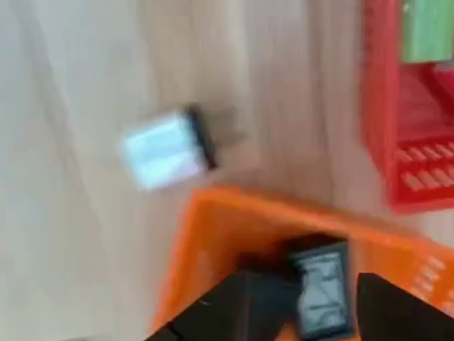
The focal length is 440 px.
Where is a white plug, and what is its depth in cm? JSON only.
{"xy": [168, 143], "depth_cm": 17.9}
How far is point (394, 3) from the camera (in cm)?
14.3
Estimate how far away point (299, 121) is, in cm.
21.1
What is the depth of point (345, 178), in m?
0.23
